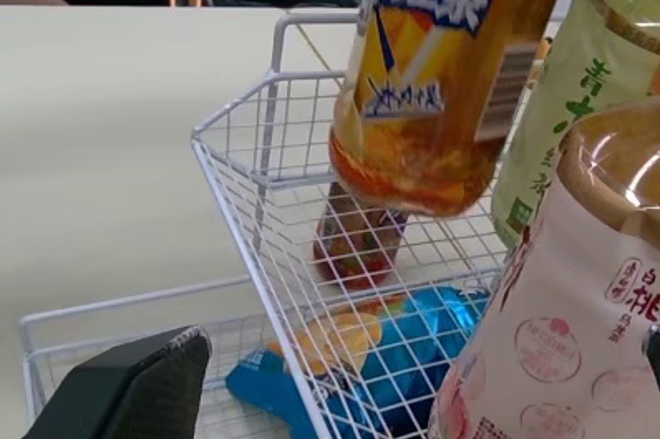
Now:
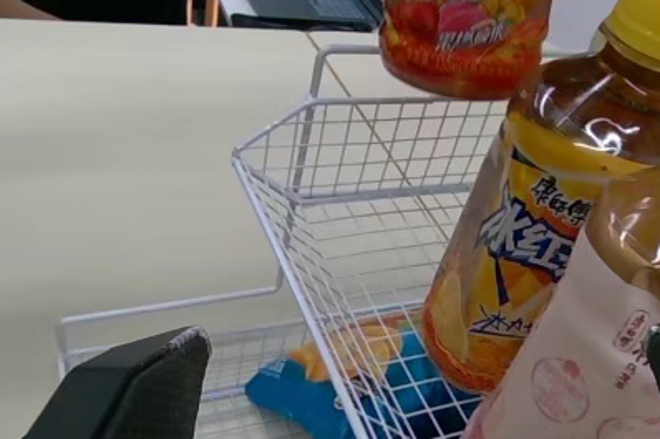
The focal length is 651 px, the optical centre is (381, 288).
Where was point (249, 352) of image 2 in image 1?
[226, 344]
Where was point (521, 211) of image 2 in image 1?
moved
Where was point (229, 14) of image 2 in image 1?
out of view
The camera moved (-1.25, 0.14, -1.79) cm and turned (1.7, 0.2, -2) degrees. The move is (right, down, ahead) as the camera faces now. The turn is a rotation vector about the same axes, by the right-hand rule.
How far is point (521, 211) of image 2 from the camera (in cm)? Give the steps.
Same point in image 1: it moved, so can't triangulate
Depth by eye ≈ 20.9 cm
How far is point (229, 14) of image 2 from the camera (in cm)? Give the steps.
Same point in image 1: out of view, so can't triangulate
Depth by eye ≈ 115.4 cm
